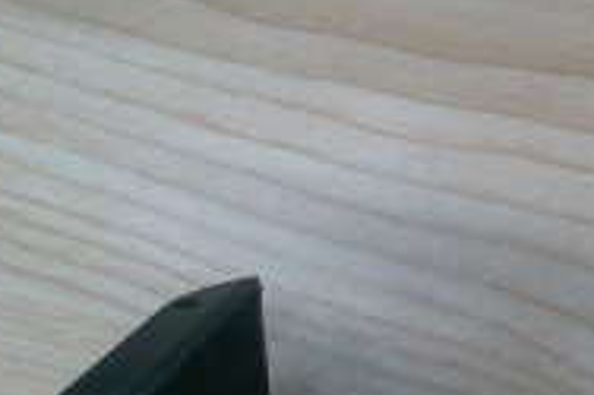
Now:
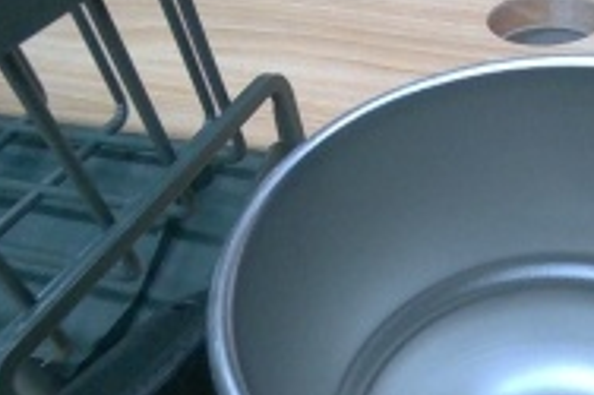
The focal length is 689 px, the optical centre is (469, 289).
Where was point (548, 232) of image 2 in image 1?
out of view
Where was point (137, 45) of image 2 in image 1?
out of view
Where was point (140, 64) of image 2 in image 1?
out of view
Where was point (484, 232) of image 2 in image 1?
out of view
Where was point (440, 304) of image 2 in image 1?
out of view
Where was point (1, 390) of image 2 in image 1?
out of view
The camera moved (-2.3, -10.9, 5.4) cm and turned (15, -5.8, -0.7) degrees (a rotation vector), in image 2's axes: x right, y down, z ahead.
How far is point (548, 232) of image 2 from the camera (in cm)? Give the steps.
Match in image 1: out of view, so can't triangulate
Estimated depth ≈ 10.6 cm
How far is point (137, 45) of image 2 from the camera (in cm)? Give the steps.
Match in image 1: out of view, so can't triangulate
Estimated depth ≈ 30.6 cm
